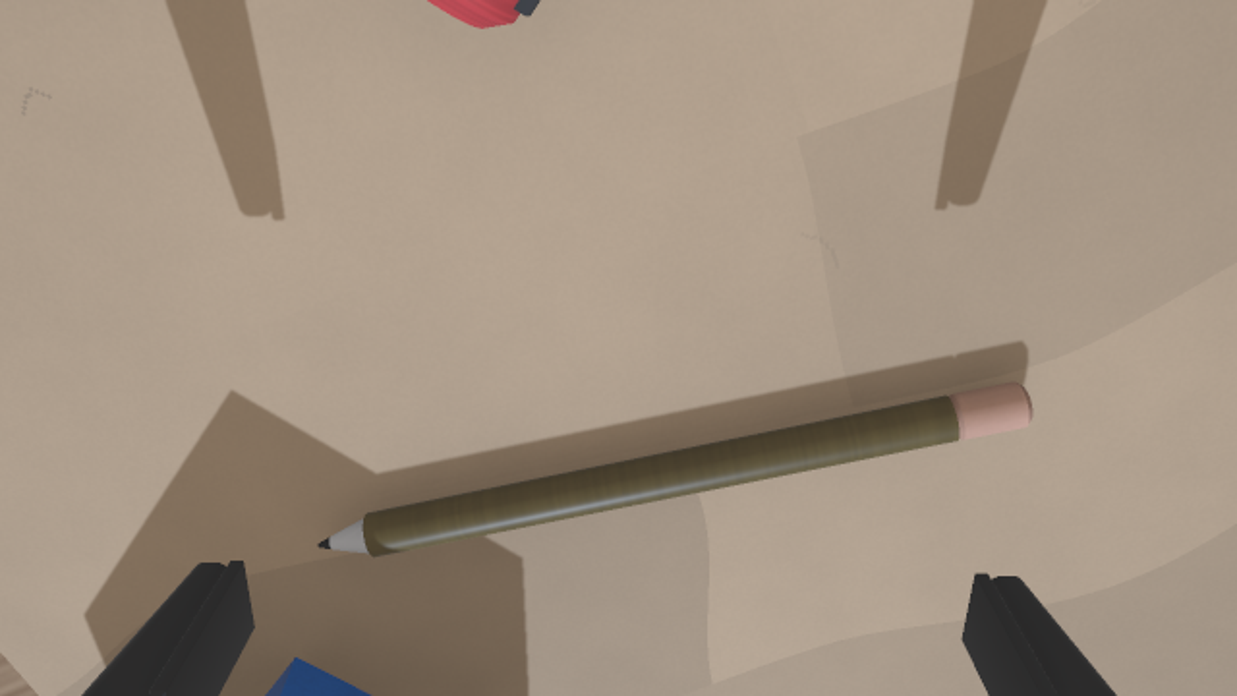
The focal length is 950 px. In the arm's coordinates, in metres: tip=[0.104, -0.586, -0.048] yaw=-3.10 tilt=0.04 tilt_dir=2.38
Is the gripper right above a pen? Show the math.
Pen: pixel (689, 470)
Where the gripper would land: (606, 440)
Error right in the image ≈ 0.015 m
Error up in the image ≈ -0.002 m
Image right, in the arm's axes = (cos(yaw), sin(yaw)) = (cos(-3.10), sin(-3.10)) = (-0.999, -0.042)
Image up, in the arm's axes = (-sin(yaw), cos(yaw)) = (0.042, -0.999)
Move = error right × image right + error up × image up = 0.015 × (-0.999, -0.042) + (-0.002) × (0.042, -0.999) = (-0.015, 0.001) m
Target = tip + move = (0.104, -0.586) + (-0.015, 0.001) = (0.089, -0.585) m
Length of the move = √((-0.015)² + 0.001²) = 0.015 m
Lined up (within 0.02 m)? 0.015 < 0.02, so yes
